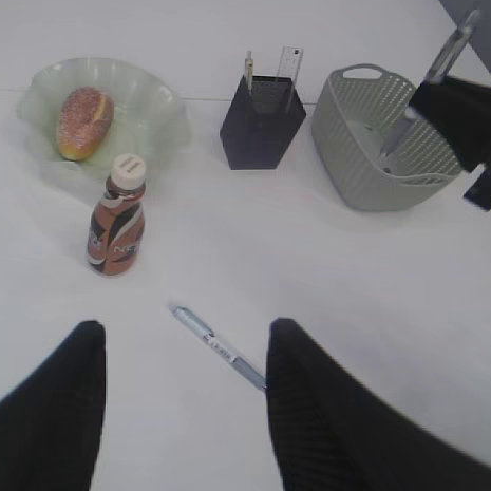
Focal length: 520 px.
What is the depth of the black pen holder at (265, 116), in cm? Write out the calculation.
Real span ≈ 12.9 cm
Opposite edges: (243, 169), (281, 78)
Span in the image = √((281 - 243)² + (169 - 78)²) = 99 px
Distance from the camera = focal length · real span / span in the image = 520 · 12.9 / 99 = 67.8 cm
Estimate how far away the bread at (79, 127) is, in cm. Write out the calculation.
Real span ≈ 9.6 cm
Opposite edges: (65, 157), (98, 91)
Span in the image = √((98 - 65)² + (157 - 91)²) = 74 px
Distance from the camera = focal length · real span / span in the image = 520 · 9.6 / 74 = 67.5 cm
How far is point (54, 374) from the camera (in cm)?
9.2
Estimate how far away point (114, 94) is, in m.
0.73
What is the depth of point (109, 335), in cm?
55.3
